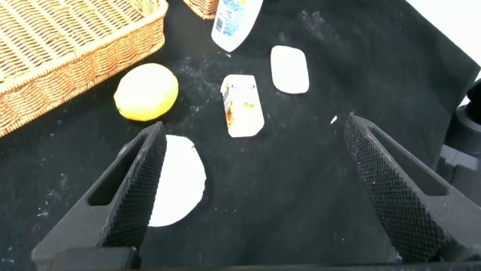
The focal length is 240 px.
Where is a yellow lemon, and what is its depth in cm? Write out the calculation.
Location: (147, 89)
Edges: (117, 106), (175, 77)
Size in pixels = √((175 - 117)² + (106 - 77)²) = 65 px
Physical size ≈ 7.7 cm
Depth = focal length · physical size / size in pixels = 240 · 7.7 / 65 = 28.4 cm
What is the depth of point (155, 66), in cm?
30.3
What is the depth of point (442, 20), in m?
0.621
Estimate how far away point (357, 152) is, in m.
0.113
